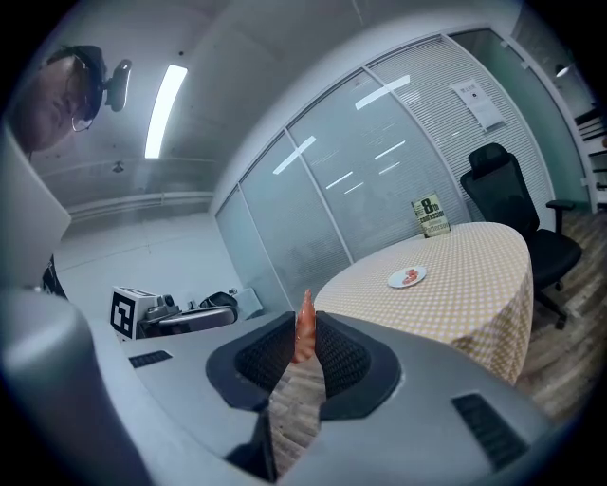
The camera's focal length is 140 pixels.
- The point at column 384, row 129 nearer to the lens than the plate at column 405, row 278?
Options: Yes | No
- No
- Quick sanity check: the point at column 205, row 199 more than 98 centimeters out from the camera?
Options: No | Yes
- Yes
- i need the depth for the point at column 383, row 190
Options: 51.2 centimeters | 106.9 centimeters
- 106.9 centimeters
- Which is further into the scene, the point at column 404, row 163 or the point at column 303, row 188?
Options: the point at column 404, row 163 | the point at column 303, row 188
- the point at column 303, row 188
